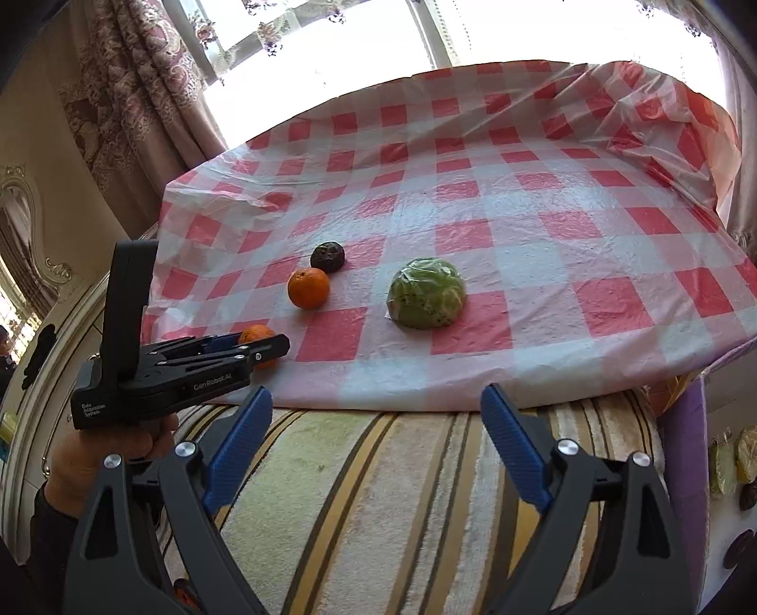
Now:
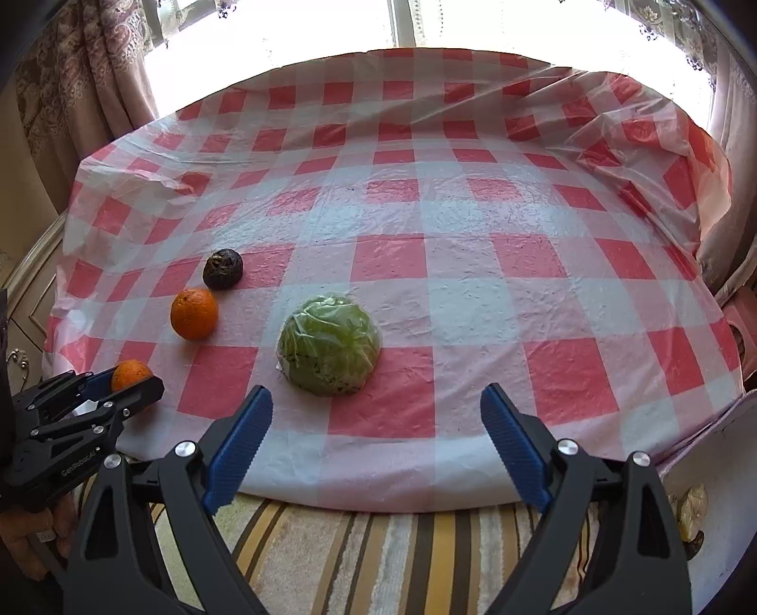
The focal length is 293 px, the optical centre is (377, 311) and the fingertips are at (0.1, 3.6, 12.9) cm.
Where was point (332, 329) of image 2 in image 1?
[431, 274]
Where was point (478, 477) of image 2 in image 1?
[549, 370]
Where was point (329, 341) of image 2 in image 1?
[430, 282]
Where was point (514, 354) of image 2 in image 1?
[565, 290]
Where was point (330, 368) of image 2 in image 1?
[432, 303]
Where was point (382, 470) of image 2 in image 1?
[475, 372]
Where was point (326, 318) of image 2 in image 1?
[425, 268]
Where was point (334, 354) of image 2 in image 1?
[434, 292]
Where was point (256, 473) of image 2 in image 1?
[371, 390]
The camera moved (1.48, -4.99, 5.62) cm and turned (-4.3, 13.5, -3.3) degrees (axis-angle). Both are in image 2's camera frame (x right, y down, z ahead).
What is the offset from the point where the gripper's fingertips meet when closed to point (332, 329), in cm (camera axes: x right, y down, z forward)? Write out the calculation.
Match in image 1: (431, 274)
Lens distortion: small
With the camera's turn undone = (431, 274) rotated by (4.3, -13.5, 3.3) degrees = (364, 253)
Disparity in y = 253 - 329 = -76 px
Pixels from centre = 253 - 311 = -58 px
Depth = (focal length × move down - pixels from centre × move ahead) / disparity = (293 × (-4.99) - (-58) × 5.62) / (-76) = (-1462.07 - (-325.96)) / (-76) = -1136.11 / (-76) = 14.9 cm
Right of the camera = (x - centre x) × depth / focal length = (332 - 377) × 14.9 / 293 = -2.3 cm
Down from the camera = (y - centre y) × depth / focal length = (329 - 311) × 14.9 / 293 = 0.9 cm
From the fingertips = (right, down, depth) - fingertips = (-2.3, 0.9, 14.9) - (0.1, 3.6, 12.9) = (-2.4, -2.7, 2.0) cm
Is that point where the fingertips would close? no
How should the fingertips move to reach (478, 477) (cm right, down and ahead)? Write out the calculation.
Match in image 1: (549, 370)
Lens distortion: too large to triangulate
Depth ≈ 11.7 cm
Right of the camera ≈ 4.8 cm
Down from the camera ≈ 7.9 cm
From the fingertips = (right, down, depth) - fingertips = (4.8, 7.9, 11.7) - (0.1, 3.6, 12.9) = (4.7, 4.3, -1.2) cm
Is that point where the fingertips would close? no
